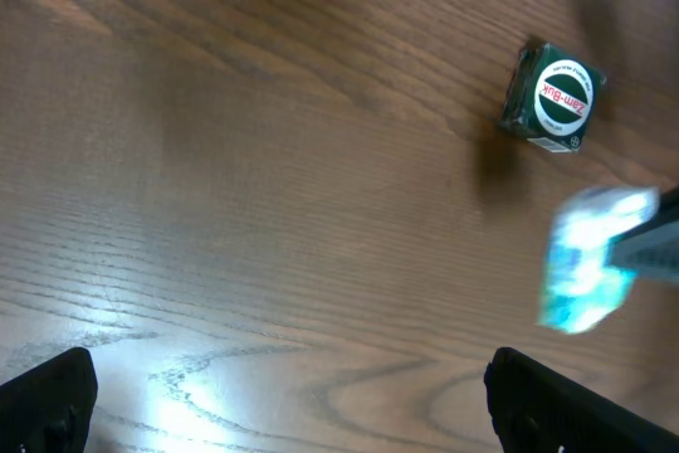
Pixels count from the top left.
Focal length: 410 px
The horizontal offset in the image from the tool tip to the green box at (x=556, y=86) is 204 mm to the right.
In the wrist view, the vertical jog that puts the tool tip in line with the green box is 34 mm up.
